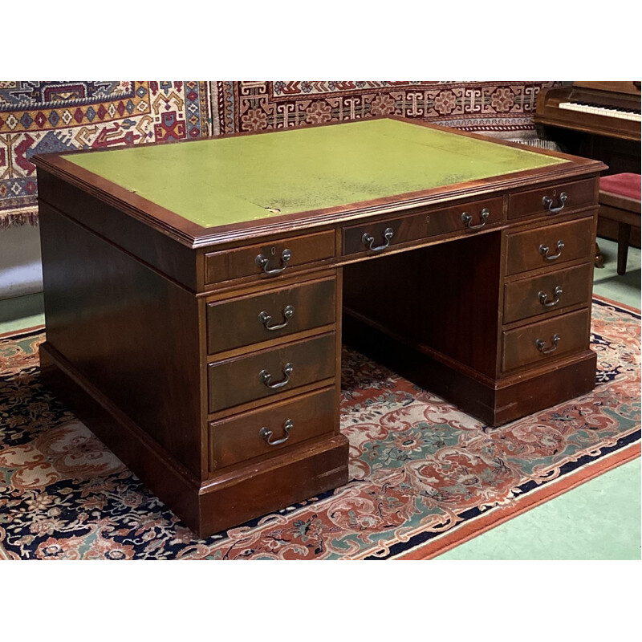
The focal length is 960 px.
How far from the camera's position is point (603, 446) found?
336 centimetres

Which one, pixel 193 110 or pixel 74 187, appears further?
pixel 193 110

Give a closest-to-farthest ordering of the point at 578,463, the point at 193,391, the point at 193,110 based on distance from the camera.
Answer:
the point at 193,391
the point at 578,463
the point at 193,110

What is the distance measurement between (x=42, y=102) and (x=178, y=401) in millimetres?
2212

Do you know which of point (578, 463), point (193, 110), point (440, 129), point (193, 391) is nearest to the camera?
point (193, 391)

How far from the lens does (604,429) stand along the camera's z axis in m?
3.48

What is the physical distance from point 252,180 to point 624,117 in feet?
9.65

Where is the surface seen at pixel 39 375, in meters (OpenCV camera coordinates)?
(-1.13, 0.22, 3.87)

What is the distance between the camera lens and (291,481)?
294cm

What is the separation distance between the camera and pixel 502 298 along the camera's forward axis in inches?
131

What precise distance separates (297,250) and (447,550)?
37.6 inches

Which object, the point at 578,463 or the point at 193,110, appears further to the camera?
the point at 193,110

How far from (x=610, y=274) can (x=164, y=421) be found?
120 inches

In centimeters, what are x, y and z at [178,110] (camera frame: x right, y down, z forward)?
(-71, -105, 480)

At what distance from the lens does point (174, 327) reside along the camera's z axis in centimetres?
272

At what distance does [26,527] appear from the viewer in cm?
284

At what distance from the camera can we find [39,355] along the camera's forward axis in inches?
149

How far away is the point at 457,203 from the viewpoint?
3.06m

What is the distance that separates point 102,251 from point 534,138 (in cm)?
363

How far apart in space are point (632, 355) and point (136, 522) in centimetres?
231

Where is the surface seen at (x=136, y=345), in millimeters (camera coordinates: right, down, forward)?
(-573, 76, 2986)

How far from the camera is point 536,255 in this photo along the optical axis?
3373mm

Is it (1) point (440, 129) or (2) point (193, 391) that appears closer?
(2) point (193, 391)
